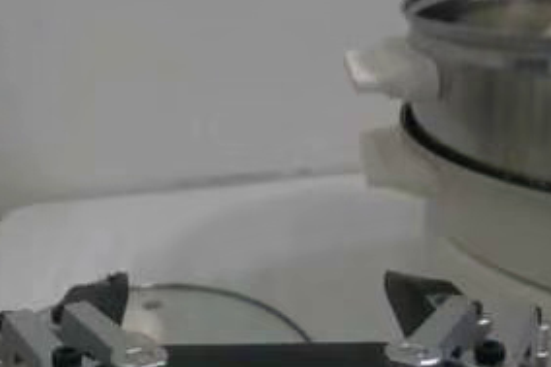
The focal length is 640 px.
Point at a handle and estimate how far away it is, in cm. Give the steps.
Position in the image: (394, 72)
Edge pixels: (348, 68), (437, 68)
Size in the image = 437 - 348 = 89 px
Real size ~ 4.8 cm
Depth = focal length * real size / size in the image = 640 * 4.8 / 89 = 34.5 cm
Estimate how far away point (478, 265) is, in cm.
34.2
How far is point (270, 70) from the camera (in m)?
0.688
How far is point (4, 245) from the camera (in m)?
0.647
